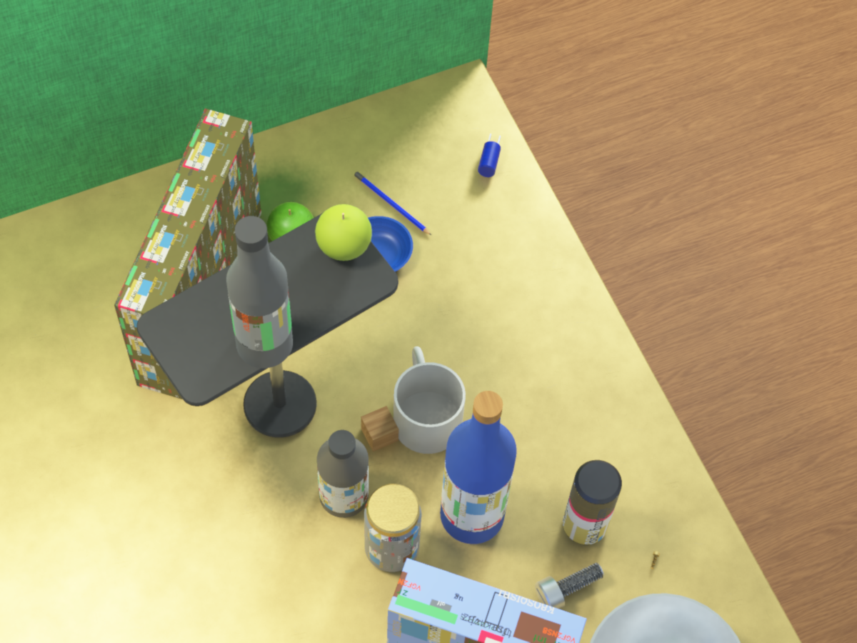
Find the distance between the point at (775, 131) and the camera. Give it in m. Approximately 3.37 metres
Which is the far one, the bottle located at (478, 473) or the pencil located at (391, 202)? The pencil
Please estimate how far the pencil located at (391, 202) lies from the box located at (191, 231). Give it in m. Approximately 0.35 metres
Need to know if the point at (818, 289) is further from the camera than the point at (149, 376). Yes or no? Yes
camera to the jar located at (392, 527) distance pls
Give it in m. Approximately 1.82 metres
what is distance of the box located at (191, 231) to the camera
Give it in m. Approximately 1.89 metres
